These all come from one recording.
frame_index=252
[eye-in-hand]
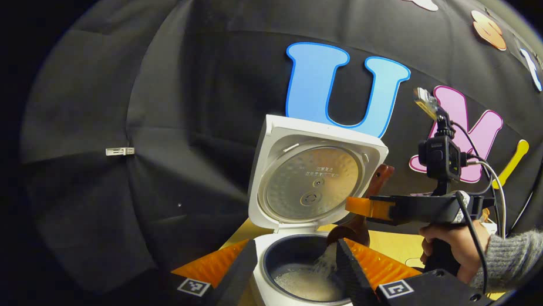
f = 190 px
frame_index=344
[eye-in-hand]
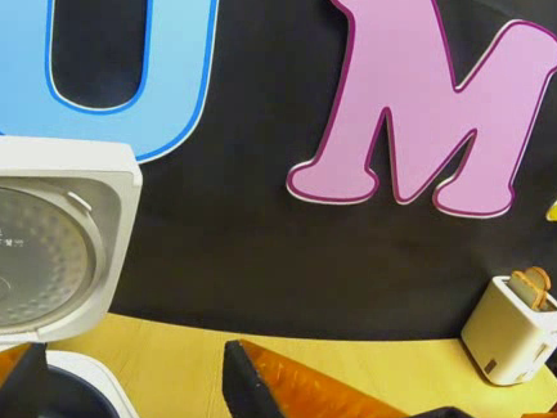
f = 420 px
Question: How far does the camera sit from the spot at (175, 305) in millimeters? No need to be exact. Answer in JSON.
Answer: {"answer_mm": 621}

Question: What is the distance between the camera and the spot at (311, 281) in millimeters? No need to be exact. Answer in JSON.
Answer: {"answer_mm": 614}

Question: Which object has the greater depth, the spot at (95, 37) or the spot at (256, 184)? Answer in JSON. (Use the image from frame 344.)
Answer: {"answer": "spot at (256, 184)"}

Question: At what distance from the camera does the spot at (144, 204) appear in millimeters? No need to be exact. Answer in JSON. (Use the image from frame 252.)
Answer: {"answer_mm": 541}

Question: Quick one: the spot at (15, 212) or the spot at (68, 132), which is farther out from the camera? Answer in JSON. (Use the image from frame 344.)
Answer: {"answer": "spot at (68, 132)"}

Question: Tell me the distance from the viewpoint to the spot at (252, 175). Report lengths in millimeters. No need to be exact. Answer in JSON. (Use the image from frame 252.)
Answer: {"answer_mm": 280}

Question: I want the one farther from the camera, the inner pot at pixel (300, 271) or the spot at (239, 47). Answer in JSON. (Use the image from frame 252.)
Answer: {"answer": "spot at (239, 47)"}

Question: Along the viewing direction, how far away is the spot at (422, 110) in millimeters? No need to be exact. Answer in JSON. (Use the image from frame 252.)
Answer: {"answer_mm": 382}

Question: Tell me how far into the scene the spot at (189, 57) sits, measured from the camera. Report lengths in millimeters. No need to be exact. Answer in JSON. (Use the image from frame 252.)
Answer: {"answer_mm": 501}

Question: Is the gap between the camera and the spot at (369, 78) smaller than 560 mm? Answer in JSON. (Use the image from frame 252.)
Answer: {"answer": true}

